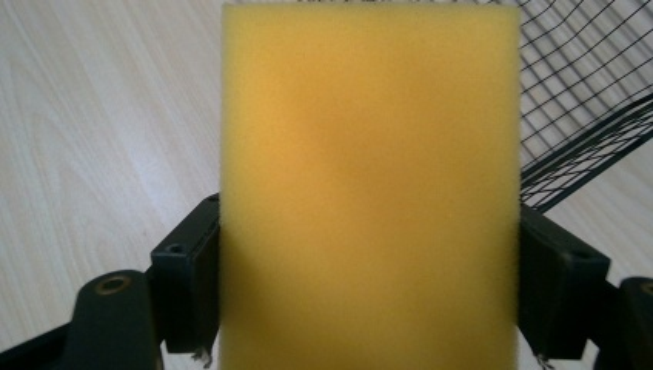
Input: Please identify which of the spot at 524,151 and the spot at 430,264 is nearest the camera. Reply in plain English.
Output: I'd say the spot at 430,264.
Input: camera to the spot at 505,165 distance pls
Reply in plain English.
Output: I'd estimate 72 mm.
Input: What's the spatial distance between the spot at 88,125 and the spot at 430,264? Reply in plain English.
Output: I'd say 226 mm.
